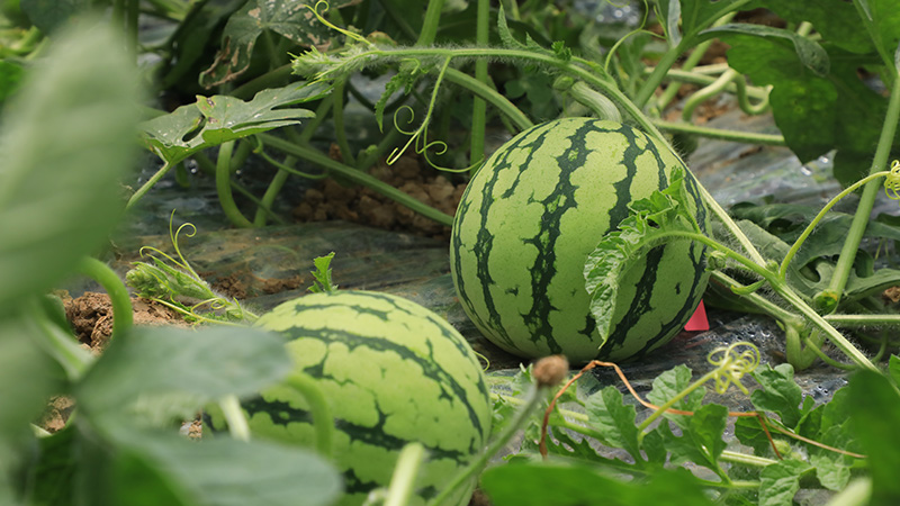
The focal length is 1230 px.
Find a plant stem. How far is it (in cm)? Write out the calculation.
Location: (357, 177)
Endpoints: (258, 134), (451, 222)
Size in pixels = √((451 − 258)² + (222 − 134)²) = 212 px
Real size ≈ 20.4 cm
Depth = focal length × real size ÷ size in pixels = 1230 × 20.4 ÷ 212 = 118.4 cm
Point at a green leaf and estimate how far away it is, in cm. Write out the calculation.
Location: (179, 372)
Endpoints: (75, 392), (282, 352)
Size in pixels = √((282 − 75)² + (392 − 352)²) = 211 px
Real size ≈ 8.9 cm
Depth = focal length × real size ÷ size in pixels = 1230 × 8.9 ÷ 211 = 51.9 cm
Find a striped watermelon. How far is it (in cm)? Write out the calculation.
Location: (560, 233)
Endpoints: (515, 138), (628, 357)
Size in pixels = √((628 − 515)² + (357 − 138)²) = 246 px
Real size ≈ 17.9 cm
Depth = focal length × real size ÷ size in pixels = 1230 × 17.9 ÷ 246 = 89.5 cm
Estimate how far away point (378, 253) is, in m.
1.172
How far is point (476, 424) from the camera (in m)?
0.699
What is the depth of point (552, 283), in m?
0.877
